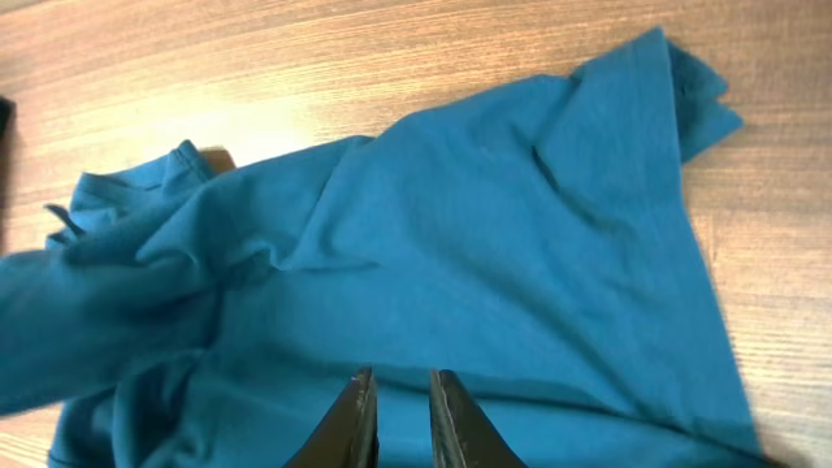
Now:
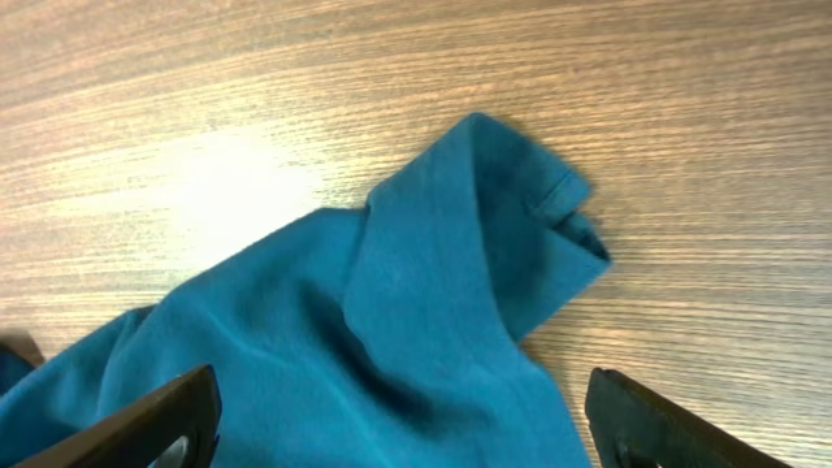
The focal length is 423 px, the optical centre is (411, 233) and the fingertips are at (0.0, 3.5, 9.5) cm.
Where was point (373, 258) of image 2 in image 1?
[585, 103]
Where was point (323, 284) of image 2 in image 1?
[522, 128]
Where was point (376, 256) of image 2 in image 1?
[588, 102]
